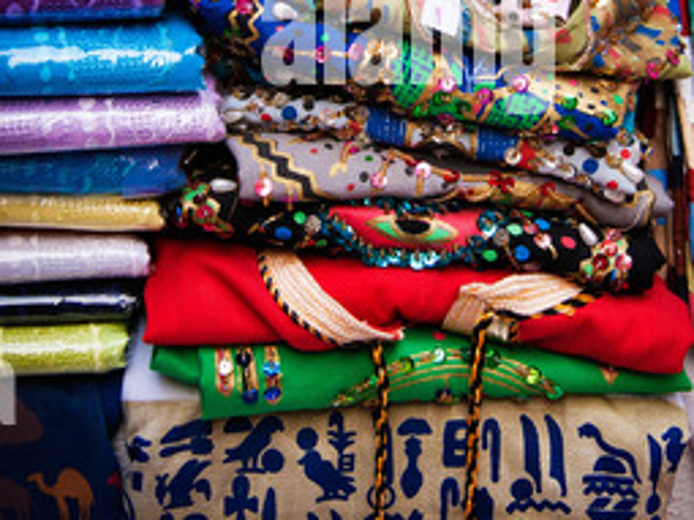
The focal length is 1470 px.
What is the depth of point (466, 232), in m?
0.925
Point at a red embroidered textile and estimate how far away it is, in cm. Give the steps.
Position in the image: (390, 303)
Endpoints: (145, 287), (689, 330)
Span in the image = √((689 − 145)² + (330 − 287)²) = 546 px
Physical span ≈ 34.0 cm
Depth = focal length × physical span ÷ span in the image = 1470 × 34.0 ÷ 546 = 91.5 cm
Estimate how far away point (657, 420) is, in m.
0.967
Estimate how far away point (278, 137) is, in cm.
91.9
